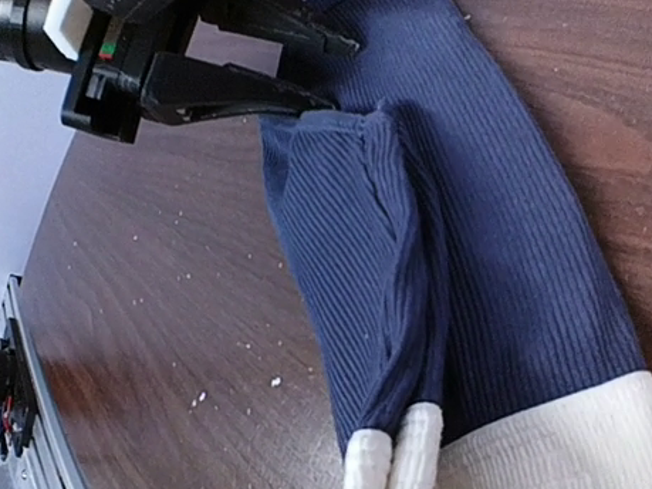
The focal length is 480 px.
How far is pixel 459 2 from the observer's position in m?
0.176

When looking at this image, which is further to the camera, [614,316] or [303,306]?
[303,306]

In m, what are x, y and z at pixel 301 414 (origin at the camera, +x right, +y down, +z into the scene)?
(-0.009, 0.061, 0.167)

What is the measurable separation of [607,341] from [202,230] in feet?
0.667

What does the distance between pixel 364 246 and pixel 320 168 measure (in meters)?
0.035

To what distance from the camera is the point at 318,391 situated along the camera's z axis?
0.542ft

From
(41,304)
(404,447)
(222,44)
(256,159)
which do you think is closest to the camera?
(404,447)

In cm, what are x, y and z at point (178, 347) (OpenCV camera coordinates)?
(-7.6, 5.2, 23.5)

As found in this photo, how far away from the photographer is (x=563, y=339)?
0.337 feet

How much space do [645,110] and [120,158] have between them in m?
0.384

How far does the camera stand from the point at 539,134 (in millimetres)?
128

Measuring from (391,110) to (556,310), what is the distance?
88 mm

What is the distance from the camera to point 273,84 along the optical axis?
179 millimetres

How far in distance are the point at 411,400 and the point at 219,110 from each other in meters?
0.135

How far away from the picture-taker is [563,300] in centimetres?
10.6

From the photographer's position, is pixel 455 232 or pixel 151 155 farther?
pixel 151 155

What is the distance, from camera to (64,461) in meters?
0.314

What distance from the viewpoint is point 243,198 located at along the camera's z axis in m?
0.232

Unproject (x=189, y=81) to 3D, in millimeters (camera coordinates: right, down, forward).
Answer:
(-49, -59, 162)

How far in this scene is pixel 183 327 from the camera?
0.237 m

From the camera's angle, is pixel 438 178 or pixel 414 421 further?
pixel 438 178

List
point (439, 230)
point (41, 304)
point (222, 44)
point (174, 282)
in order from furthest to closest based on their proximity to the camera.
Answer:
point (41, 304), point (222, 44), point (174, 282), point (439, 230)

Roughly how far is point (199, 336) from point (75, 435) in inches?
7.01
